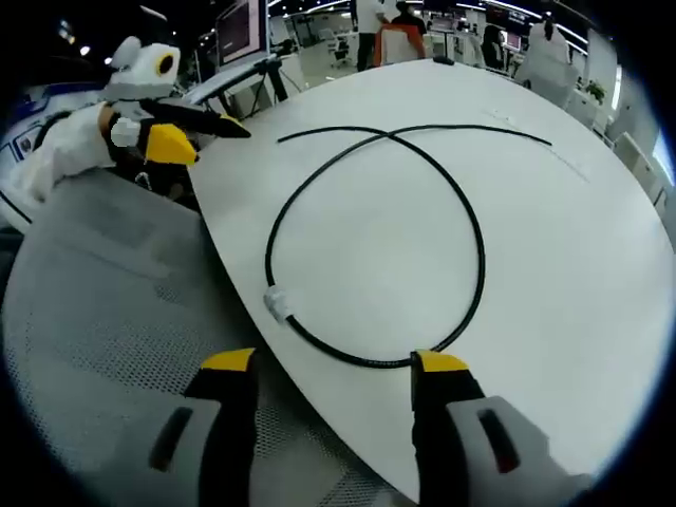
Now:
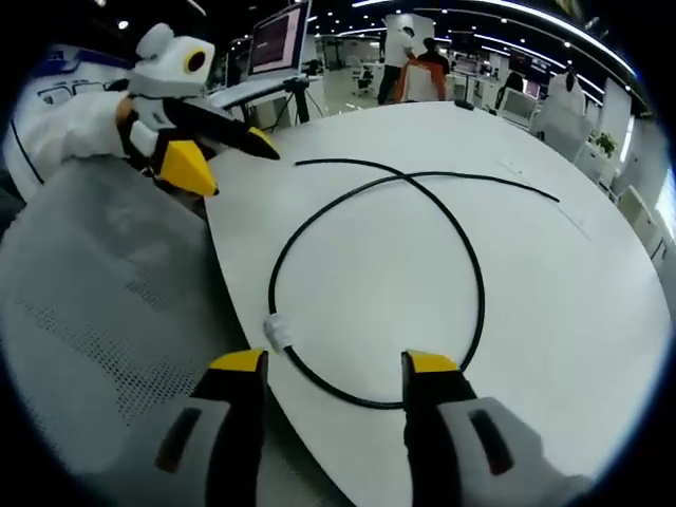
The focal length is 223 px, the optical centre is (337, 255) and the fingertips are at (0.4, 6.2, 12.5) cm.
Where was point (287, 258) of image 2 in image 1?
[281, 230]
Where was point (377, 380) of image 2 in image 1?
[381, 342]
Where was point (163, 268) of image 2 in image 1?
[165, 264]
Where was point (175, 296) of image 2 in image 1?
[180, 287]
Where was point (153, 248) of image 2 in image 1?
[154, 246]
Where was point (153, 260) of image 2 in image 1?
[155, 259]
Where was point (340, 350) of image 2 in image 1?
[340, 312]
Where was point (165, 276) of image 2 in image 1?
[168, 271]
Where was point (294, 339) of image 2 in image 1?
[295, 309]
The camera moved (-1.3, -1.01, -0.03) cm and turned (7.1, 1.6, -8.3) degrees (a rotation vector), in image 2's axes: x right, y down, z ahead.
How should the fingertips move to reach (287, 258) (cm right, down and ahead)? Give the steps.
Same point in image 1: (281, 230)
Lens distortion: too large to triangulate
Depth ≈ 24.5 cm
Right of the camera = (x - centre x) * depth / focal length = (287 - 337) * 24.5 / 223 = -5.5 cm
Down from the camera = (y - centre y) * depth / focal length = (258 - 255) * 24.5 / 223 = 0.3 cm
Offset = (right, down, depth) - fingertips = (-5.5, 0.3, 24.5) - (0.4, 6.2, 12.5) = (-5.9, -5.9, 12.0) cm
Is that point where the fingertips would close? no
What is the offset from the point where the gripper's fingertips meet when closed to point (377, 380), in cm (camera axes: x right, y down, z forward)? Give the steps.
Same point in image 1: (381, 342)
Lens distortion: too large to triangulate
Depth ≈ 15.8 cm
Right of the camera ≈ 3.2 cm
Down from the camera ≈ 10.1 cm
Offset = (right, down, depth) - fingertips = (3.2, 10.1, 15.8) - (0.4, 6.2, 12.5) = (2.8, 3.9, 3.3) cm
Is that point where the fingertips would close? no
